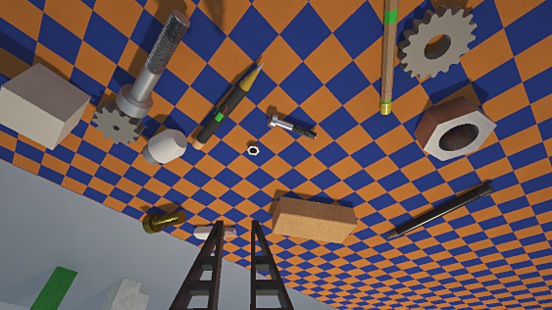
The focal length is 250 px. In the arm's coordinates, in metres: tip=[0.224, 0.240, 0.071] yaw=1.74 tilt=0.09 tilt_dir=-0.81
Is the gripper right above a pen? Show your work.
Pen: pixel (225, 109)
Going straight down, the gripper lands at: (252, 117)
Error right in the image ≈ -0.019 m
Error up in the image ≈ 0.012 m
Image right, in the arm's axes = (cos(yaw), sin(yaw)) = (cos(1.74), sin(1.74)) = (-0.168, 0.986)
Image up, in the arm's axes = (-sin(yaw), cos(yaw)) = (-0.986, -0.168)
Move = error right × image right + error up × image up = -0.019 × (-0.168, 0.986) + 0.012 × (-0.986, -0.168) = (-0.009, -0.021) m
Target = tip + move = (0.224, 0.240) + (-0.009, -0.021) = (0.215, 0.219) m
Length of the move = √((-0.009)² + (-0.021)²) = 0.023 m
Lined up (within 0.02 m)? 0.023 ≥ 0.02, so no
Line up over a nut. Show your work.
Nut: pixel (253, 146)
Going straight down, the gripper lands at: (252, 117)
Error right in the image ≈ 0.001 m
Error up in the image ≈ -0.025 m
Image right, in the arm's axes = (cos(yaw), sin(yaw)) = (cos(1.74), sin(1.74)) = (-0.168, 0.986)
Image up, in the arm's axes = (-sin(yaw), cos(yaw)) = (-0.986, -0.168)
Move = error right × image right + error up × image up = 0.001 × (-0.168, 0.986) + (-0.025) × (-0.986, -0.168) = (0.024, 0.005) m
Target = tip + move = (0.224, 0.240) + (0.024, 0.005) = (0.248, 0.245) m
Length of the move = √(0.024² + 0.005²) = 0.025 m
Lined up before moving (within 0.02 m)? 0.025 ≥ 0.02, so no
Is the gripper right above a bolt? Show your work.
Bolt: pixel (289, 127)
Going straight down, the gripper lands at: (252, 117)
Error right in the image ≈ 0.030 m
Error up in the image ≈ -0.002 m
Image right, in the arm's axes = (cos(yaw), sin(yaw)) = (cos(1.74), sin(1.74)) = (-0.168, 0.986)
Image up, in the arm's axes = (-sin(yaw), cos(yaw)) = (-0.986, -0.168)
Move = error right × image right + error up × image up = 0.030 × (-0.168, 0.986) + (-0.002) × (-0.986, -0.168) = (-0.003, 0.030) m
Target = tip + move = (0.224, 0.240) + (-0.003, 0.030) = (0.221, 0.270) m
Length of the move = √((-0.003)² + 0.030²) = 0.030 m
Lined up (within 0.02 m)? 0.030 ≥ 0.02, so no
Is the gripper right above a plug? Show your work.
Plug: pixel (165, 146)
Going straight down, the gripper lands at: (252, 117)
Error right in the image ≈ -0.069 m
Error up in the image ≈ -0.015 m
Image right, in the arm's axes = (cos(yaw), sin(yaw)) = (cos(1.74), sin(1.74)) = (-0.168, 0.986)
Image up, in the arm's axes = (-sin(yaw), cos(yaw)) = (-0.986, -0.168)
Move = error right × image right + error up × image up = -0.069 × (-0.168, 0.986) + (-0.015) × (-0.986, -0.168) = (0.026, -0.066) m
Target = tip + move = (0.224, 0.240) + (0.026, -0.066) = (0.250, 0.174) m
Length of the move = √(0.026² + (-0.066)²) = 0.071 m
Lined up (within 0.02 m)? 0.071 ≥ 0.02, so no
